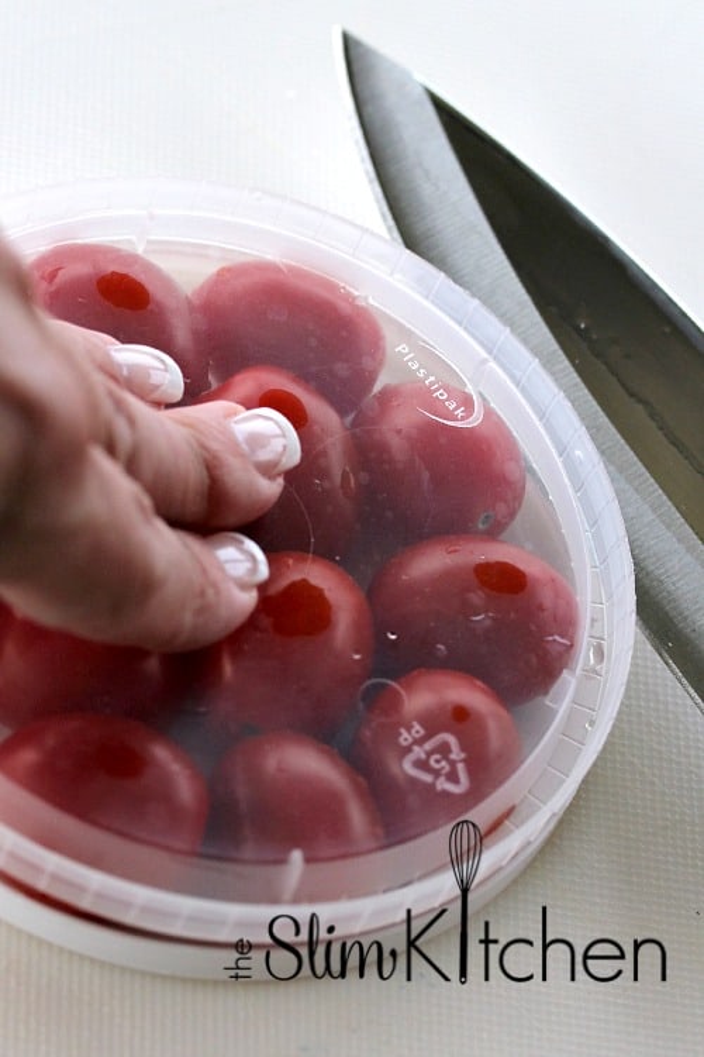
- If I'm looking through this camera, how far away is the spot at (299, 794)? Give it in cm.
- 26.9 cm
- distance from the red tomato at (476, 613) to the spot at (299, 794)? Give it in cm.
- 4.2 cm
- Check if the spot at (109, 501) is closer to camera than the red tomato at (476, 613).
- Yes
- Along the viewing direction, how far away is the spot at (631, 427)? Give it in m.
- 0.339 m
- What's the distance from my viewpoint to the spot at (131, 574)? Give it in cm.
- 23.7 cm
